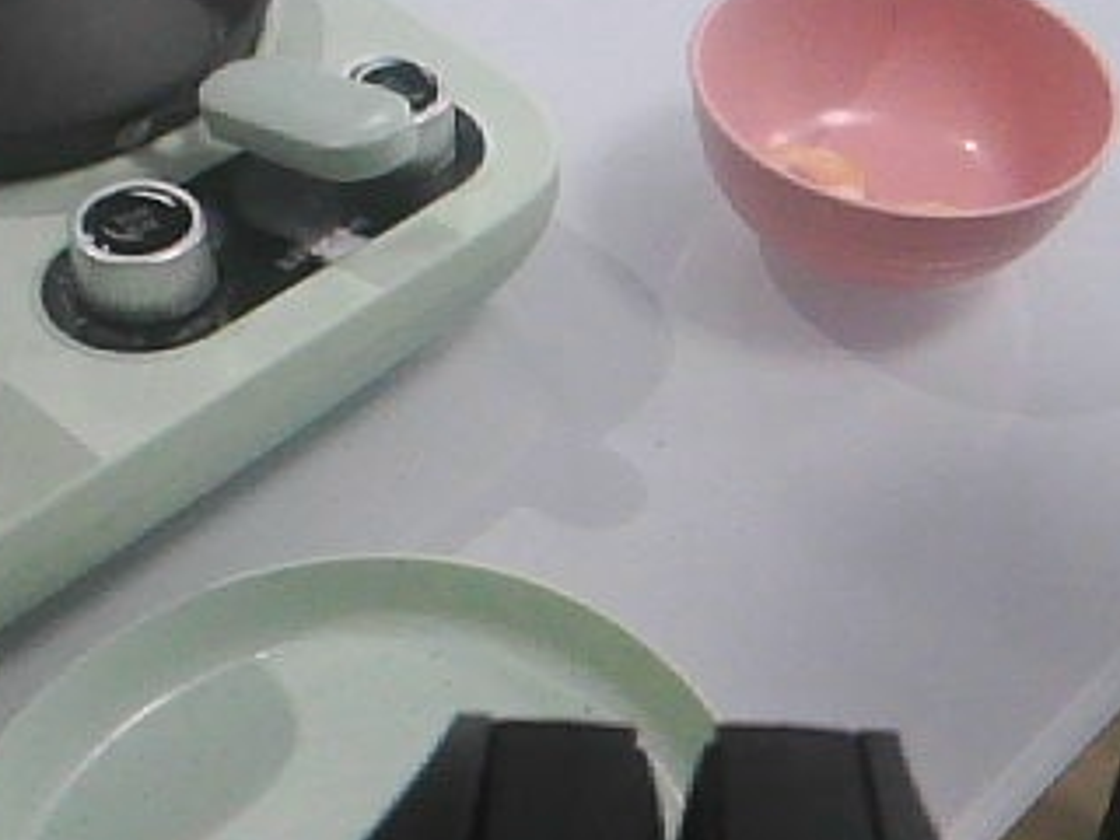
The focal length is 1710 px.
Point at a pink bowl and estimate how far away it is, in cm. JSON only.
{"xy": [904, 117], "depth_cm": 59.4}
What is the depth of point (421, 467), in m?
0.491
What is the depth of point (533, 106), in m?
0.510
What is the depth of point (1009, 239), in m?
0.510
